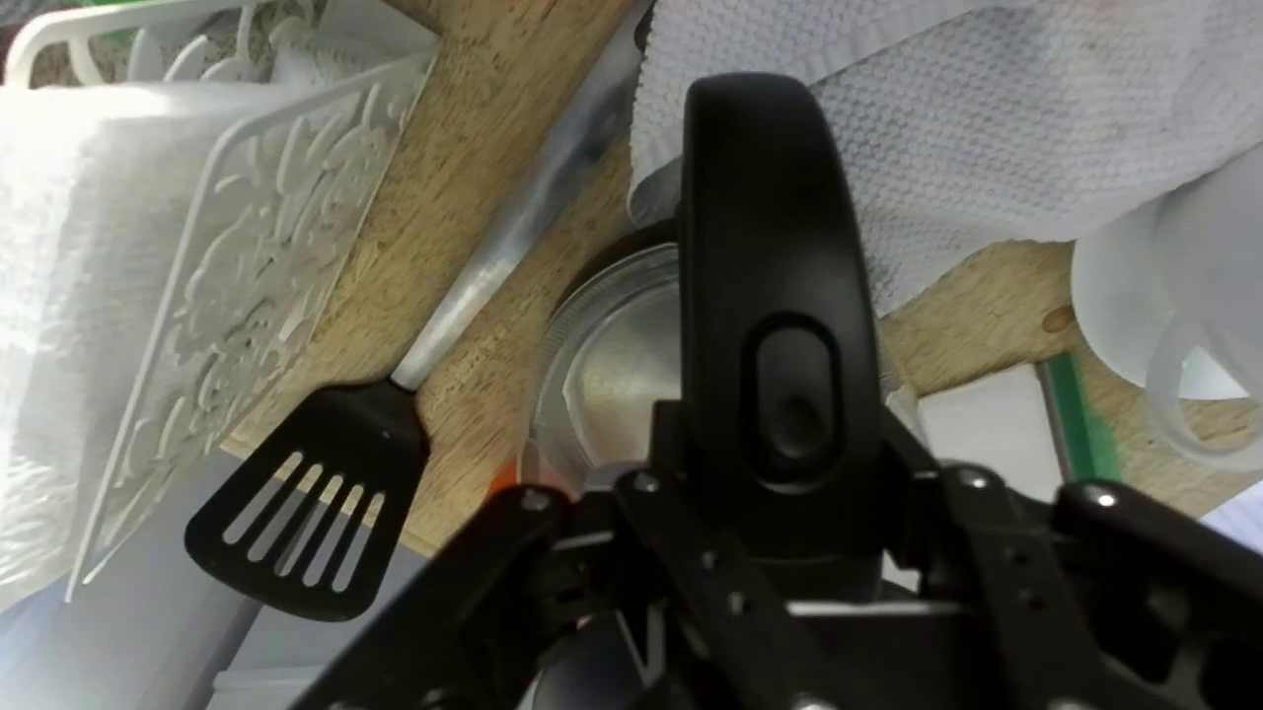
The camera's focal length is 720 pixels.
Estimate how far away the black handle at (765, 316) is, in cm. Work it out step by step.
True span ≈ 3.6 cm
Opposite edges: (682, 322), (871, 310)
Apparent span = √((871 - 682)² + (322 - 310)²) = 189 px
Distance from the camera = focal length · true span / apparent span = 720 · 3.6 / 189 = 13.7 cm
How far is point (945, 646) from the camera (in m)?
0.089
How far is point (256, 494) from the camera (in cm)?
32.8
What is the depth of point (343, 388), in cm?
33.7
